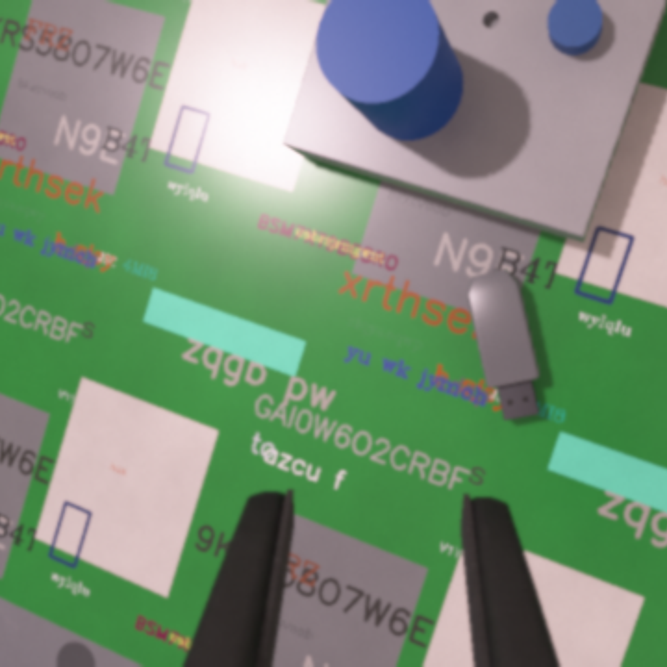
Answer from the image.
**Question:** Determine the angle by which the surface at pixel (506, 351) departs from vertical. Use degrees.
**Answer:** 90

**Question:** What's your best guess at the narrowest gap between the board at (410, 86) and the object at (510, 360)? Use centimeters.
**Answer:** 1.7

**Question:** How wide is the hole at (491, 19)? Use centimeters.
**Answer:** 0.6

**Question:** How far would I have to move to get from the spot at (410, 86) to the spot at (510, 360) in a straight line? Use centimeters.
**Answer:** 9.7

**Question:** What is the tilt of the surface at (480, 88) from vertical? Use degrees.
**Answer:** 90

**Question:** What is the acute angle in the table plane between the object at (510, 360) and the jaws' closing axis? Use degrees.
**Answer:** 76

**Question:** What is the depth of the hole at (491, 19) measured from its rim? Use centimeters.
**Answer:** 0.5

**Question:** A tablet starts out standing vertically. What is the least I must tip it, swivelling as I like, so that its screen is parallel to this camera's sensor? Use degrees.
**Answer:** 72

